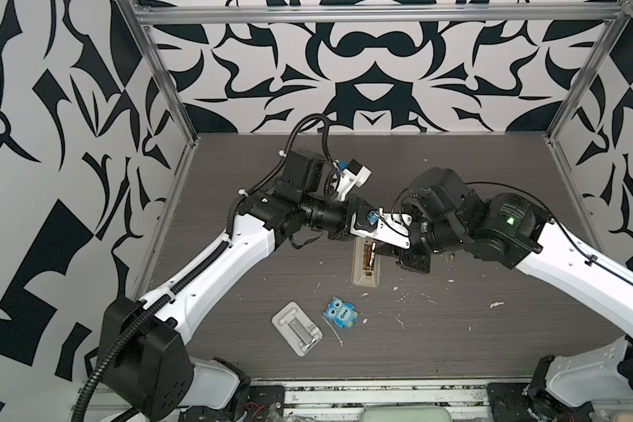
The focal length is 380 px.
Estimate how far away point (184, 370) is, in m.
0.451
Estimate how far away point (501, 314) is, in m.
0.875
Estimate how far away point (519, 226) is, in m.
0.457
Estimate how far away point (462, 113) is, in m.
1.216
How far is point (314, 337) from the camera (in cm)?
81.6
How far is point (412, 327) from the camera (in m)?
0.855
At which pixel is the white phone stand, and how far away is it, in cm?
(302, 334), 82.1 cm
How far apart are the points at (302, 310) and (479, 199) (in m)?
0.531
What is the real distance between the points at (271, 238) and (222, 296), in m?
0.098
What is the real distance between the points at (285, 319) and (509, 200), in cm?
57.6
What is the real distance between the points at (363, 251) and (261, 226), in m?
0.209
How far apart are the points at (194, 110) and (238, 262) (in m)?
0.842
